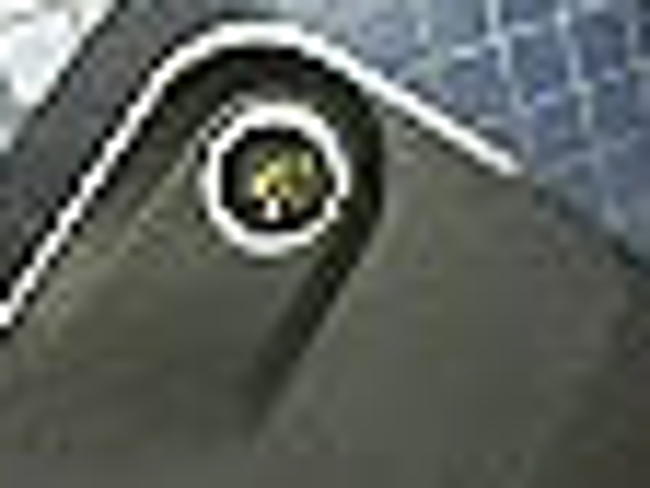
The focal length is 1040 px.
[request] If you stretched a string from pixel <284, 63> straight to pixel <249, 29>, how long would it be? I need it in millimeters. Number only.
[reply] 19
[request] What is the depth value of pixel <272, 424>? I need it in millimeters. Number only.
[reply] 424
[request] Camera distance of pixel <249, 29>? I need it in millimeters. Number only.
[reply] 399
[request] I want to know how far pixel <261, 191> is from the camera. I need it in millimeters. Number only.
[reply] 394
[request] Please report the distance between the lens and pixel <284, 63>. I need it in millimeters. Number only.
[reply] 405
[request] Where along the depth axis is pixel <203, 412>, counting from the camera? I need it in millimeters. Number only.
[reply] 415
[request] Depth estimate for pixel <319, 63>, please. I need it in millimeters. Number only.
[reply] 407
